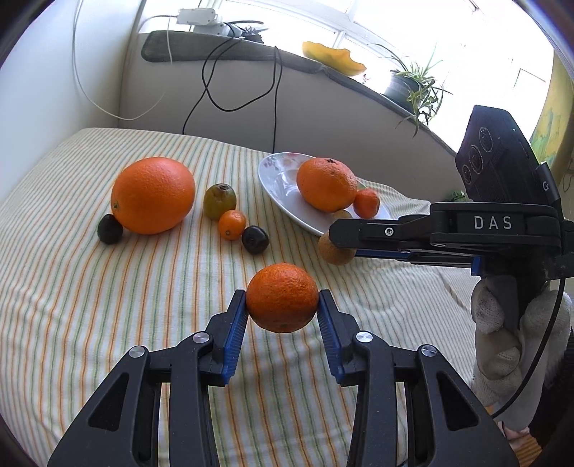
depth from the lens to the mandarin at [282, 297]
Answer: approx. 10.1 centimetres
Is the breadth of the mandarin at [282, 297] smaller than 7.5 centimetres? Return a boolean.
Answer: true
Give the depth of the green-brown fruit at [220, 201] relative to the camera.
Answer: approx. 19.2 centimetres
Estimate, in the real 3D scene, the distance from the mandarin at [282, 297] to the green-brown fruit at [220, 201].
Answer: approx. 12.3 centimetres
